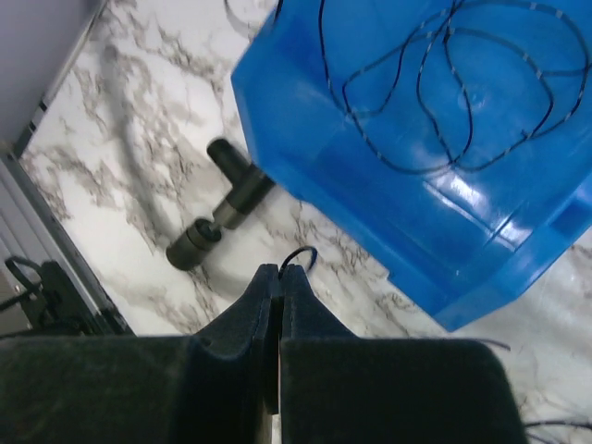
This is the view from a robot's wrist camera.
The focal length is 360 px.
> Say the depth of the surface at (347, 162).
10.1 in.
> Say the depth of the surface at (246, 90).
6.8 in.
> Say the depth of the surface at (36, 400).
1.2 in.
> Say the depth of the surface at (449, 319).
6.7 in.
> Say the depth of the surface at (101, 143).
14.4 in.
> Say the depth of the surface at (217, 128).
12.1 in.
